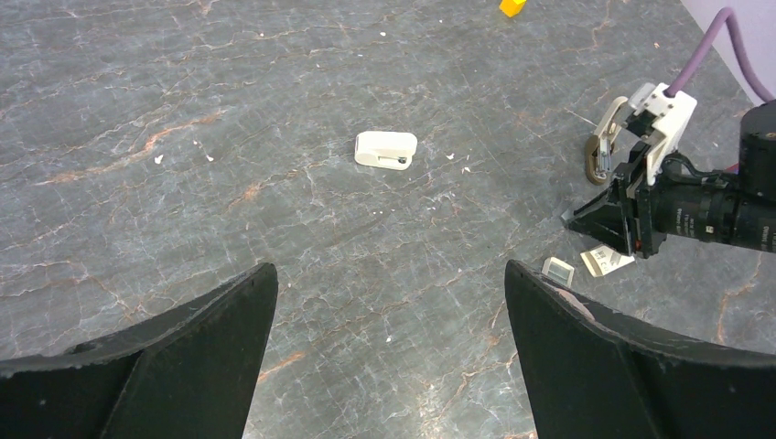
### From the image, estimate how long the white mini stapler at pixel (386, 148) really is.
6.5 cm.

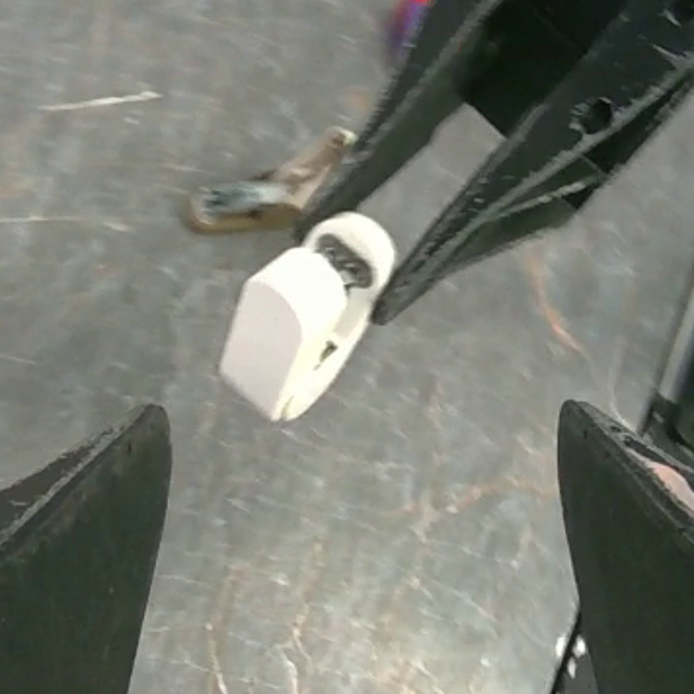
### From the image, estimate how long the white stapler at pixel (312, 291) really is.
5.9 cm.

